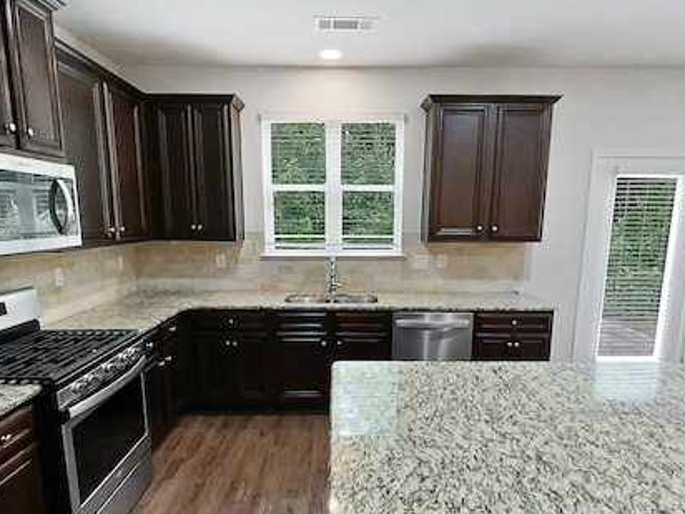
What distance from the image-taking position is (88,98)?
2.72 meters

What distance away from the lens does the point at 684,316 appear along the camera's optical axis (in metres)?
3.80

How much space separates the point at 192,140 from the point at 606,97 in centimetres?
342

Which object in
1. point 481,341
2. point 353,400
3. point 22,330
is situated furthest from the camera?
point 481,341

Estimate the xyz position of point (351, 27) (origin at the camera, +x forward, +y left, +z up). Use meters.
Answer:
(2.89, -0.06, 1.48)

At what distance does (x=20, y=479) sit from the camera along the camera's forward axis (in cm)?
154

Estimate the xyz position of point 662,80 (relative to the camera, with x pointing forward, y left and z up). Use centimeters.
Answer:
(368, -266, 144)

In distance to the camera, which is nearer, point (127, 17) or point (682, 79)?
point (127, 17)

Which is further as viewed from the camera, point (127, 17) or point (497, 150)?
point (497, 150)

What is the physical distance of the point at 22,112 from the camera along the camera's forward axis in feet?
6.32

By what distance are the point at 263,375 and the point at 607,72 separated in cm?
376

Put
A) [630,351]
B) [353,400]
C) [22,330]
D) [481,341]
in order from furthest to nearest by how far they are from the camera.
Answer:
[630,351]
[481,341]
[22,330]
[353,400]

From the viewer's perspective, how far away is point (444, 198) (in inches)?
135

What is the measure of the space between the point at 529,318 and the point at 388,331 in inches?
43.2

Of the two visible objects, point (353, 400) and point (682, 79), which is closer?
point (353, 400)

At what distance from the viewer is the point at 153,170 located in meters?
3.39

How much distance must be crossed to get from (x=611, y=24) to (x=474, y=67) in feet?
3.40

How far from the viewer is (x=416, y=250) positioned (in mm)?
3776

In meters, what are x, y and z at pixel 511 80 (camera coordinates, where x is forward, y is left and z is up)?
(3.68, -1.41, 1.45)

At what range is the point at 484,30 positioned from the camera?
2.95 metres

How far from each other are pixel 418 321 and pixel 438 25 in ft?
6.59

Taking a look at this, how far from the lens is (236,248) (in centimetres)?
377

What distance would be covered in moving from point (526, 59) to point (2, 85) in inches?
134
